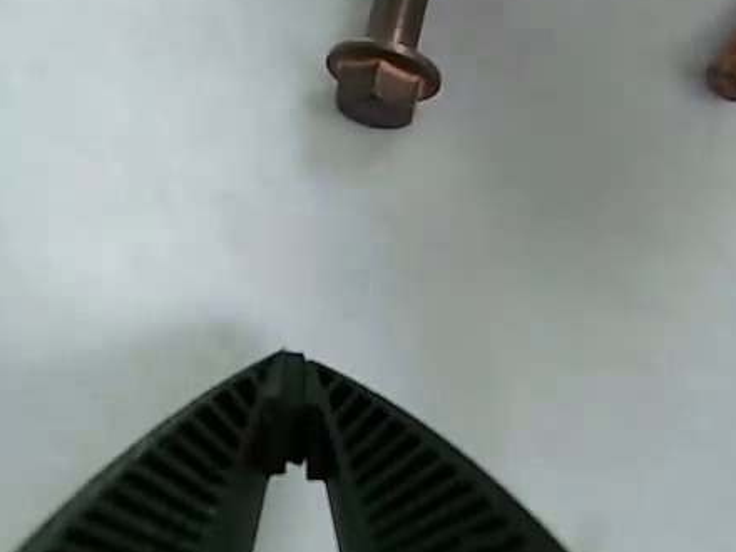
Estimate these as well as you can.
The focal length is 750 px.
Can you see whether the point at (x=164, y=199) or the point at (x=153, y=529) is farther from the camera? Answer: the point at (x=164, y=199)
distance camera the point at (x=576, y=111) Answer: approximately 14.3 cm
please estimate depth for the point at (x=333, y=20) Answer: approximately 14.5 cm
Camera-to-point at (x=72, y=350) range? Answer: approximately 13.8 cm
